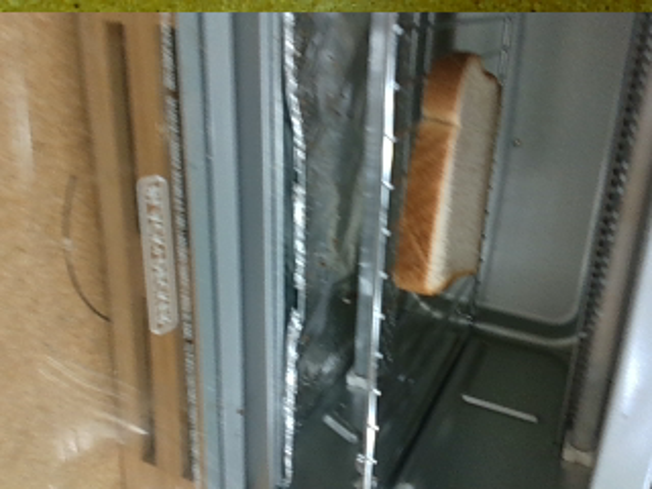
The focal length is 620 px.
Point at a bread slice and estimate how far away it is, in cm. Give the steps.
Position in the image: (443, 219)
Edges: (432, 293), (465, 53)
Size in pixels = sqrt((465 - 432)^2 + (293 - 53)^2) = 242 px
True size ≈ 9.7 cm
Distance from the camera = focal length * true size / size in pixels = 620 * 9.7 / 242 = 24.9 cm
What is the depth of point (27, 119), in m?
0.239
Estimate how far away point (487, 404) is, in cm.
38.6
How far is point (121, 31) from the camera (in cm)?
24.2
